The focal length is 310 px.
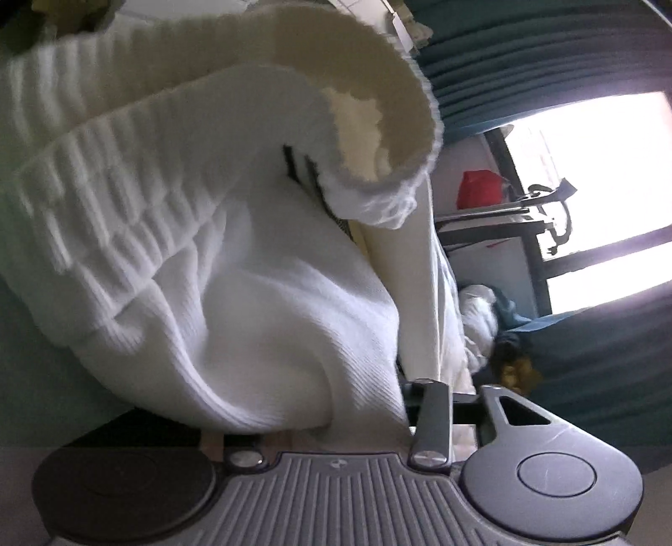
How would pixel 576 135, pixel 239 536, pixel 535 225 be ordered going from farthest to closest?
pixel 576 135 → pixel 535 225 → pixel 239 536

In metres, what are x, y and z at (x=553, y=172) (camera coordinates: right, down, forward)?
(1.160, -0.647, 1.323)

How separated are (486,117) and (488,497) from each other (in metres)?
1.609

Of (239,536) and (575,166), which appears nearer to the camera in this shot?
(239,536)

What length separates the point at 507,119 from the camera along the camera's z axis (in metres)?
1.184

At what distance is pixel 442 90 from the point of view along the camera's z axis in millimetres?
1260

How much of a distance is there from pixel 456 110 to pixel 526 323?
1118 millimetres

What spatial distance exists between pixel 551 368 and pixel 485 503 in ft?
5.623

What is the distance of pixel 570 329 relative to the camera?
120.1 cm

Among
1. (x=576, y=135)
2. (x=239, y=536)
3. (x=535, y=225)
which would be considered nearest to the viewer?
(x=239, y=536)

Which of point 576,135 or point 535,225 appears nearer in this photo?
point 535,225

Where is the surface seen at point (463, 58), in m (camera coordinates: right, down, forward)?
(0.612, -1.169, 1.154)

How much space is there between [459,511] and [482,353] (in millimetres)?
1228

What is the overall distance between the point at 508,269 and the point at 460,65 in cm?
110.0

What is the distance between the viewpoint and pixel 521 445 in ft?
0.191

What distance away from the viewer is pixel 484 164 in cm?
138.1

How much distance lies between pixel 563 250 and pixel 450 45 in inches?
50.15

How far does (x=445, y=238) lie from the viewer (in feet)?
2.763

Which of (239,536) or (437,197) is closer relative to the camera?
(239,536)

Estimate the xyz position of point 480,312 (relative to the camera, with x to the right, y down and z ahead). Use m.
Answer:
(0.561, 0.085, 1.168)

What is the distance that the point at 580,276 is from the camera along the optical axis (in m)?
1.390

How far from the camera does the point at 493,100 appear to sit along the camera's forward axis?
1185 mm

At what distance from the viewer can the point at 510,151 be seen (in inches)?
54.53
